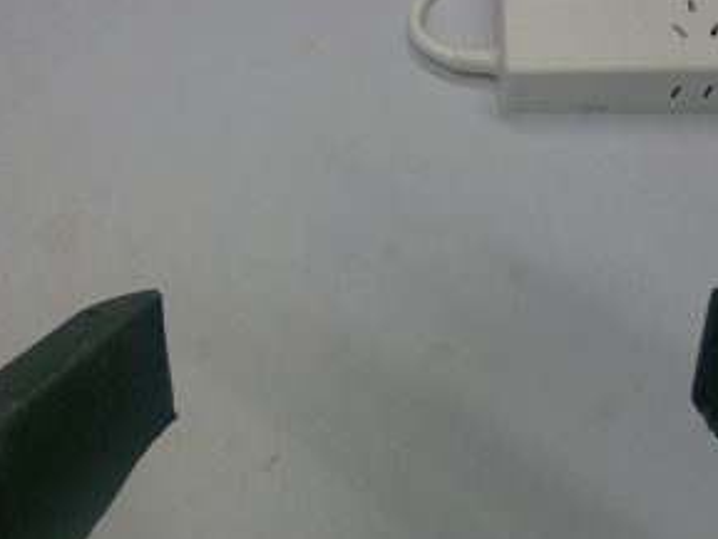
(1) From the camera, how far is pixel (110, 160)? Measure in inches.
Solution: Depth: 9.9 in.
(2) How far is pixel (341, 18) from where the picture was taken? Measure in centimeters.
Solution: It's about 27.2 cm away.
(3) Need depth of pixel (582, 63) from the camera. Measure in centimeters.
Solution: I'd say 21.4 cm.
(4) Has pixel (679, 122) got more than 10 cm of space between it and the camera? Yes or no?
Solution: Yes.
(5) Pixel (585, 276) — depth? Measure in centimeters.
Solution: 20.0 cm or so.
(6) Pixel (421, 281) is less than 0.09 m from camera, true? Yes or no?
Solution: No.
